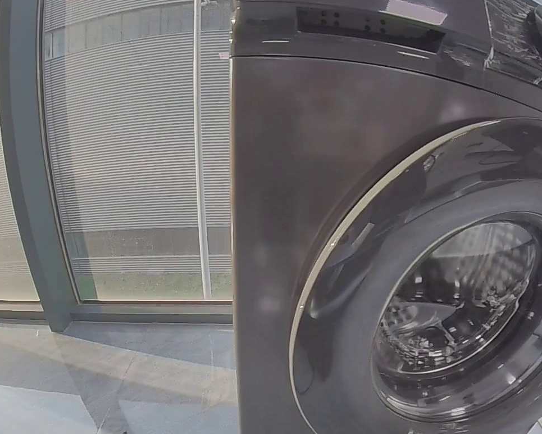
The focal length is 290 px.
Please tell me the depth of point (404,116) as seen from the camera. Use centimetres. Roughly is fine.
24
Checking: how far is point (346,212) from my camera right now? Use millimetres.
260
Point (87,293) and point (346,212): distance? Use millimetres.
1212
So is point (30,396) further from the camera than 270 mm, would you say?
Yes
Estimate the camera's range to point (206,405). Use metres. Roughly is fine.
0.67
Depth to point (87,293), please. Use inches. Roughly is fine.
43
